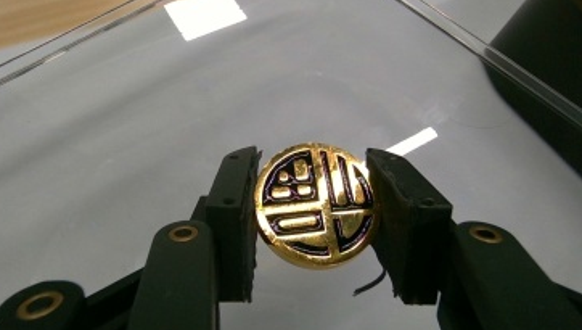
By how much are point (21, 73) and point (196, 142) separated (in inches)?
4.07

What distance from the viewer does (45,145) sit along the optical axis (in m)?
0.16

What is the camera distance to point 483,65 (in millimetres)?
222

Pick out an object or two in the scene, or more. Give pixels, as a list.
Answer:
- round gold knob (314,205)
- clear lid (184,110)

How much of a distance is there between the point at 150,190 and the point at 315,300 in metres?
0.09

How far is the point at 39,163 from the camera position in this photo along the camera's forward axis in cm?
16.0

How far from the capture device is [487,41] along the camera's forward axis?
233 mm

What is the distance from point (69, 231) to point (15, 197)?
31 millimetres

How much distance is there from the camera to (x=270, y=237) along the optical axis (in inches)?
3.33

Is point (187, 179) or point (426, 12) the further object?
point (426, 12)

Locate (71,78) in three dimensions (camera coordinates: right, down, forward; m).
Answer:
(-0.118, -0.047, 0.183)

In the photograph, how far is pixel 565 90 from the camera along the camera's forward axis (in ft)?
0.59

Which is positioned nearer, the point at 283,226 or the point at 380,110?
the point at 283,226

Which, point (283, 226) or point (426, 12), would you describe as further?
point (426, 12)

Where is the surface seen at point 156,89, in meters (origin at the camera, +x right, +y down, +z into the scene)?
(-0.072, -0.041, 0.184)

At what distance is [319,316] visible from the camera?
0.473 ft

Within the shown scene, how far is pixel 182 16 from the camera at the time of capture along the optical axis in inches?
8.28

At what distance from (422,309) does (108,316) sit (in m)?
0.13
